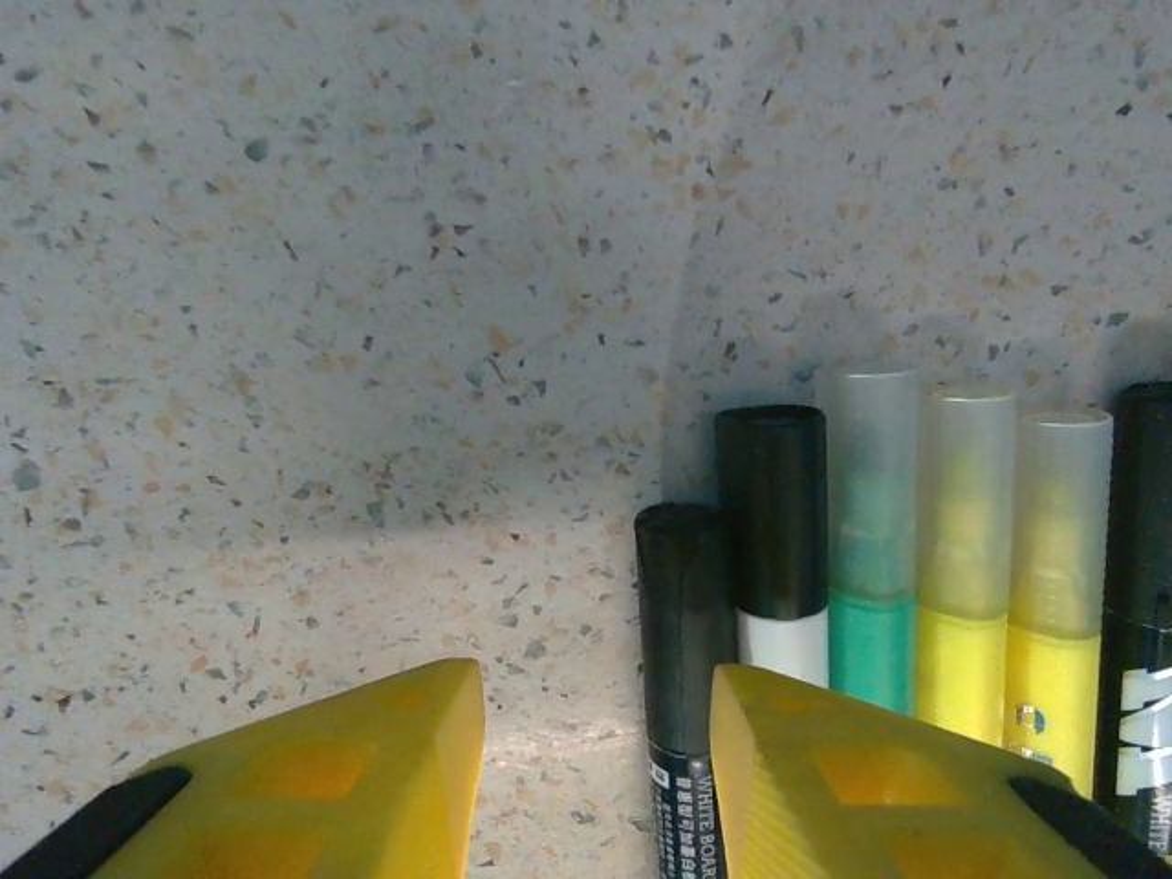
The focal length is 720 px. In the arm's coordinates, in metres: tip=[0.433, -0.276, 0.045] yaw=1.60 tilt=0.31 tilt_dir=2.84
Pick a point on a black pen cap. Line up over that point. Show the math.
Black pen cap: at (683, 614)
Where the gripper would land: (579, 609)
Error right in the image ~ 0.015 m
Error up in the image ~ 0.004 m
Image right, in the arm's axes = (cos(yaw), sin(yaw)) = (cos(1.60), sin(1.60)) = (-0.029, 1.000)
Image up, in the arm's axes = (-sin(yaw), cos(yaw)) = (-1.000, -0.029)
Move = error right * image right + error up * image up = 0.015 * (-0.029, 1.000) + 0.004 * (-1.000, -0.029) = (-0.004, 0.015) m
Goal = tip + move = (0.433, -0.276) + (-0.004, 0.015) = (0.429, -0.261) m
Length of the move = sqrt((-0.004)**2 + 0.015**2) = 0.016 m
Already lined up (within 0.02 m)? 0.016 < 0.02, so yes
